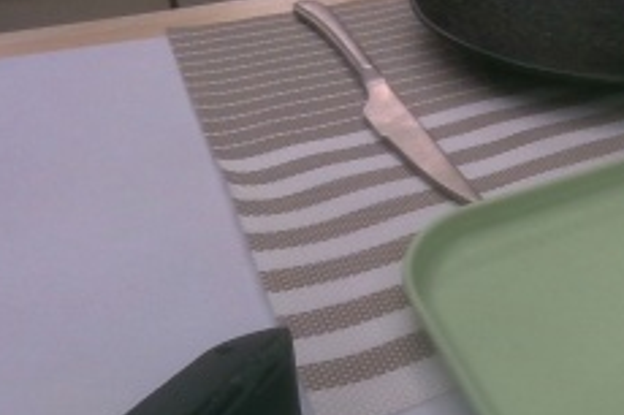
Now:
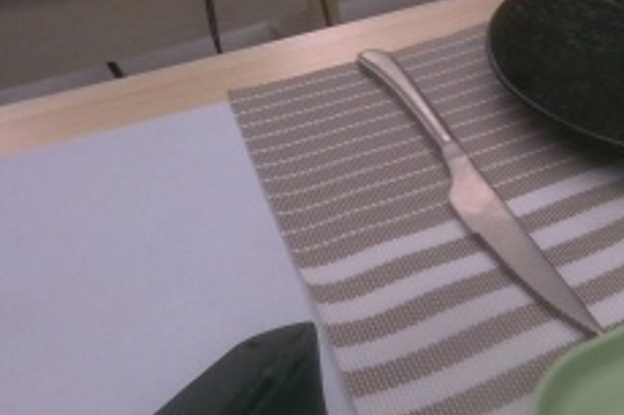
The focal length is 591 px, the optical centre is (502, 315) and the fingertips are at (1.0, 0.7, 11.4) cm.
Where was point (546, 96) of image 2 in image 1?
[461, 32]
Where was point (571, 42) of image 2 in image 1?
out of view
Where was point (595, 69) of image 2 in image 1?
[510, 20]
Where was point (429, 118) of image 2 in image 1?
[352, 51]
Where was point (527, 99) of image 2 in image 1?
[443, 31]
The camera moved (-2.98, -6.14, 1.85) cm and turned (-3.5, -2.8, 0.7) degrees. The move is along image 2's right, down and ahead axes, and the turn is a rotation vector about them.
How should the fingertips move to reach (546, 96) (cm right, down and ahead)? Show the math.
Same point in image 1: (461, 32)
Lens distortion: small
Without the rotation = (461, 32) rotated by (3.5, 2.8, -0.7) degrees = (485, -13)
Disparity in y = -13 - 96 = -109 px
Pixels from centre = -13 - 315 = -328 px
Depth = (focal length * move down - pixels from centre * move ahead) / disparity = (591 * (-6.14) - (-328) * 1.85) / (-109) = (-3628.74 - (-606.8)) / (-109) = -3021.94 / (-109) = 27.7 cm
Right of the camera = (x - centre x) * depth / focal length = (546 - 502) * 27.7 / 591 = 2.1 cm
Down from the camera = (y - centre y) * depth / focal length = (96 - 315) * 27.7 / 591 = -10.3 cm
From the fingertips = (right, down, depth) - fingertips = (2.1, -10.3, 27.7) - (1.0, 0.7, 11.4) = (1.1, -11.0, 16.3) cm
Between the fingers? no
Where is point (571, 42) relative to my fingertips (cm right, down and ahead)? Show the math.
Same point in image 1: out of view, so can't triangulate
Depth: about 32.1 cm
Right of the camera = (x - centre x) * depth / focal length = (571 - 502) * 32.1 / 591 = 3.7 cm
Down from the camera = (y - centre y) * depth / focal length = (42 - 315) * 32.1 / 591 = -14.8 cm
From the fingertips = (right, down, depth) - fingertips = (3.7, -14.8, 32.1) - (1.0, 0.7, 11.4) = (2.7, -15.5, 20.7) cm
Between the fingers? no
